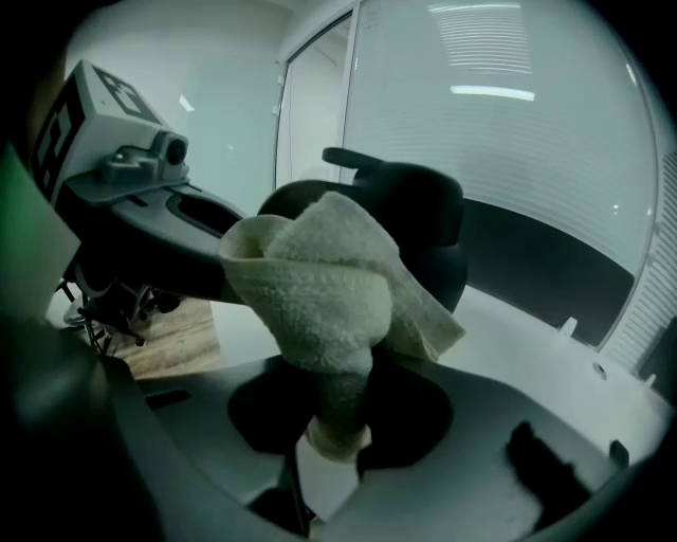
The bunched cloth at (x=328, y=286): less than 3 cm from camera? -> no
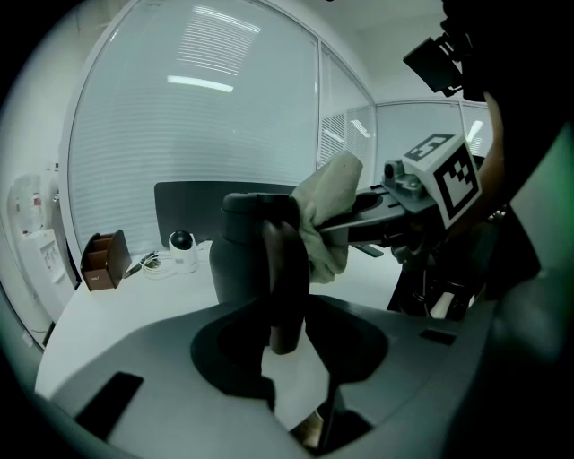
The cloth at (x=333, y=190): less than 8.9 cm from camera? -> no
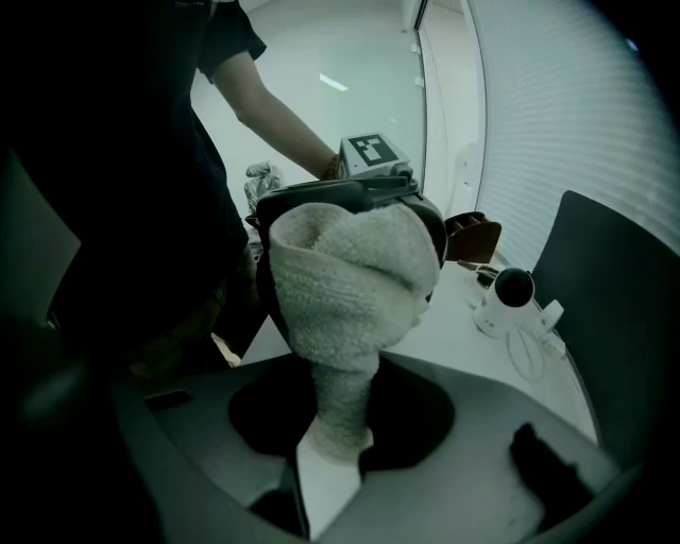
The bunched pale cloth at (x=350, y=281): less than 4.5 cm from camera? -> no
